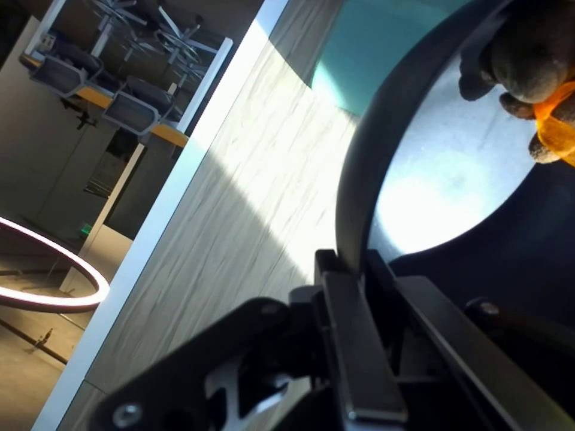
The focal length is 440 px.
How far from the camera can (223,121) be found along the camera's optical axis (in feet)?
6.615

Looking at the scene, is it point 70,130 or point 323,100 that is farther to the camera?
point 70,130

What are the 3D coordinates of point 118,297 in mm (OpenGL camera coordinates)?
(-734, -358, -1876)

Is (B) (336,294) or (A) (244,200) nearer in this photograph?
(B) (336,294)

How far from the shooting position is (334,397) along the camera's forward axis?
87 millimetres

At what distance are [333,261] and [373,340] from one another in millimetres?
59

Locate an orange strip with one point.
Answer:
(570, 143)

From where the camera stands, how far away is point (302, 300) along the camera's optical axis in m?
0.133

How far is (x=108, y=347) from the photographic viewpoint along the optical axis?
183.7 cm

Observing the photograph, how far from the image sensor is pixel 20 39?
5.312 meters

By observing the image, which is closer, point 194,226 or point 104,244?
point 194,226

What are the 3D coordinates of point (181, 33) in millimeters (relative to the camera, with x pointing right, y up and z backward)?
(-1057, 1821, -4358)

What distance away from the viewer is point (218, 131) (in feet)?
6.581

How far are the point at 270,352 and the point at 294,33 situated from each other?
216.4 centimetres

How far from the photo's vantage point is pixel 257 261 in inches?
73.54

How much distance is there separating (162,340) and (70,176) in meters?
5.063

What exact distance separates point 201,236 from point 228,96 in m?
0.670

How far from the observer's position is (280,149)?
1970 mm
